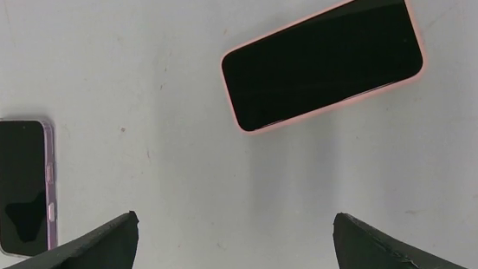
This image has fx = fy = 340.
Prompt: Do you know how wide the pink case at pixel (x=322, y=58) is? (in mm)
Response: To fit around the pink case at pixel (x=322, y=58), the fingers should spread 70 millimetres.

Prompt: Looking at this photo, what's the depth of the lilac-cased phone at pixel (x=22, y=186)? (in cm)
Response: The lilac-cased phone at pixel (x=22, y=186) has a depth from the camera of 36.5 centimetres.

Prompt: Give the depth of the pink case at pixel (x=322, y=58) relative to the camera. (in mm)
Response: The pink case at pixel (x=322, y=58) appears at a camera distance of 265 millimetres.

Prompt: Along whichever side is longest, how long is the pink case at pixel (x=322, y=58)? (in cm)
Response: Physically, the pink case at pixel (x=322, y=58) is about 14.8 centimetres in length.

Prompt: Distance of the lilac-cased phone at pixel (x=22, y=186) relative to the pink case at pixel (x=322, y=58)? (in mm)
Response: The estimated distance from the lilac-cased phone at pixel (x=22, y=186) to the pink case at pixel (x=322, y=58) is 334 millimetres.

